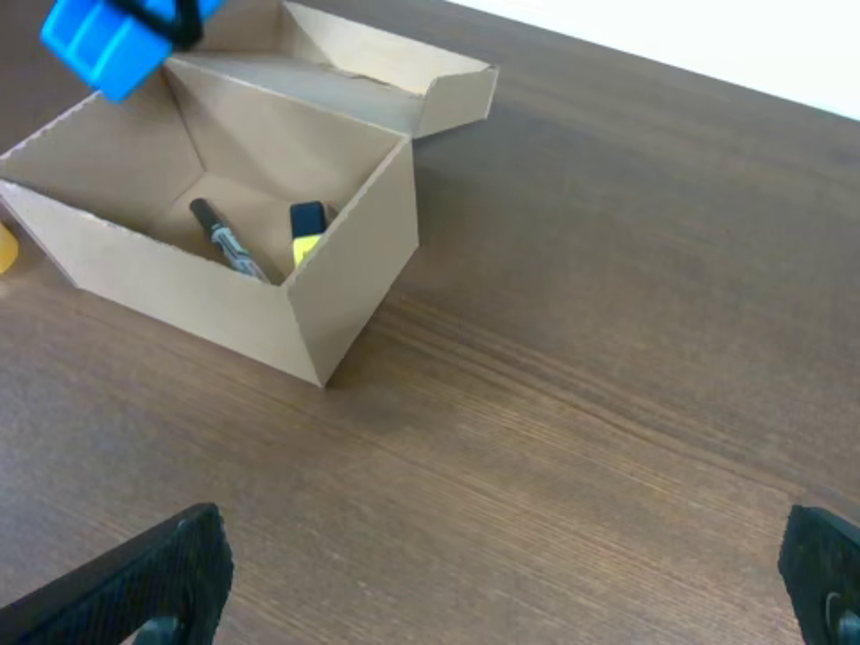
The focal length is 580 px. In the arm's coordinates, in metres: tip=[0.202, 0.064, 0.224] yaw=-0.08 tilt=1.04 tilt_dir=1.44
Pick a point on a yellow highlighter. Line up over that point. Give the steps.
Yellow highlighter: pixel (307, 214)
Where the gripper would land: below the picture
Error right in the picture ≈ -0.133 m
Error up in the picture ≈ 0.280 m
Picture right, in the arm's axes = (cos(yaw), sin(yaw)) = (cos(-0.08), sin(-0.08)) = (0.997, -0.080)
Picture up, in the arm's axes = (-sin(yaw), cos(yaw)) = (0.080, 0.997)
Move = error right × picture right + error up × picture up = -0.133 × (0.997, -0.080) + 0.280 × (0.080, 0.997) = (-0.110, 0.290) m
New position = tip + move = (0.202, 0.064) + (-0.110, 0.290) = (0.092, 0.354) m
Length of the move = √((-0.110)² + 0.290²) = 0.310 m
Lined up to begin with (within 0.02 m)? 0.310 ≥ 0.02, so no
